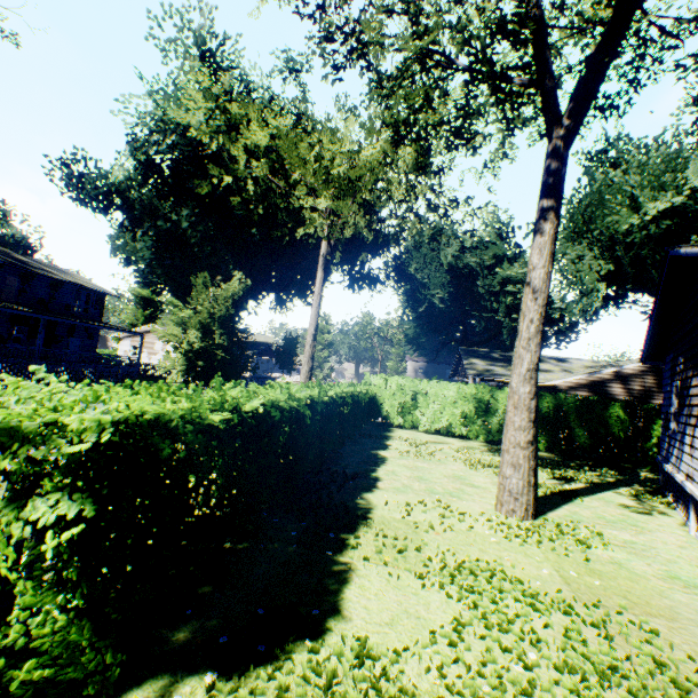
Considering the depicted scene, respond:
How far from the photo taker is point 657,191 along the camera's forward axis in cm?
2059

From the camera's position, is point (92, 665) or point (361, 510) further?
point (361, 510)

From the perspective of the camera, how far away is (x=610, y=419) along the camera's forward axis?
16523 mm

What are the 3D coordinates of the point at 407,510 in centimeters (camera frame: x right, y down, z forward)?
(122, 332, 754)

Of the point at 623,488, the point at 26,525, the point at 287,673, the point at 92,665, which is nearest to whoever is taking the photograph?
the point at 26,525

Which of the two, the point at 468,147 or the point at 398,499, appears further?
the point at 468,147

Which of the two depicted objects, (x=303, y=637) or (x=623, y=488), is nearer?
(x=303, y=637)

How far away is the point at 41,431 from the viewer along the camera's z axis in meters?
2.46

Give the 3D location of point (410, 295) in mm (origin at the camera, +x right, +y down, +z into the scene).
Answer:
(7792, -6725, 46164)

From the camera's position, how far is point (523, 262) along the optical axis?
45.9 meters

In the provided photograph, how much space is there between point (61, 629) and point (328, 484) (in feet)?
19.0

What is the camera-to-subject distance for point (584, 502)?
32.0 ft

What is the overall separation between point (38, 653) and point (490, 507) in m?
8.01

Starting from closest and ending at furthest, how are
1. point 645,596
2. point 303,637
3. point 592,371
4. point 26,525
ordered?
point 26,525, point 303,637, point 645,596, point 592,371

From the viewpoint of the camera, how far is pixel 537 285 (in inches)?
326

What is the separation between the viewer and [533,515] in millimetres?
7945

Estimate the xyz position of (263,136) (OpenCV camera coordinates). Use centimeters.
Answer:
(-547, -1367, 2350)

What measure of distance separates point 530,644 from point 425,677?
140 cm

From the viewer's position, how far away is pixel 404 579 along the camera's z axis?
16.3 feet

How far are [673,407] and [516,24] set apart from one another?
10760 millimetres

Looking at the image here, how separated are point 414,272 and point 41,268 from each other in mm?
38661

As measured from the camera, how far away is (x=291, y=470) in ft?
22.8

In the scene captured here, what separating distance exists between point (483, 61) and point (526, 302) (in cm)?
587
